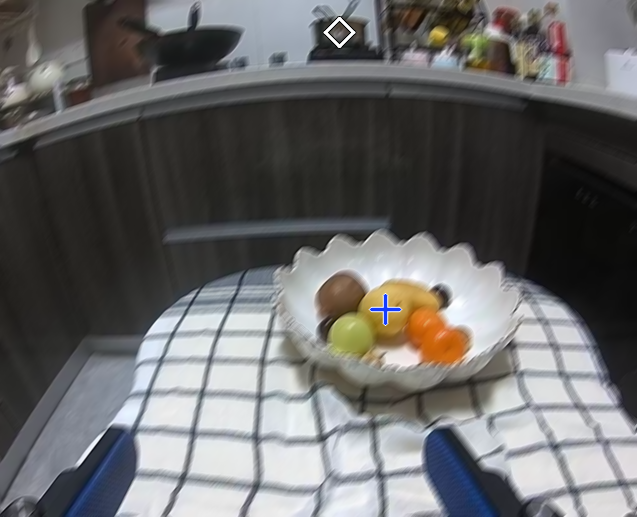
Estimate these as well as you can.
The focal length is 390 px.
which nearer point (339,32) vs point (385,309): Point (385,309).
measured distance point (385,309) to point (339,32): 0.919 m.
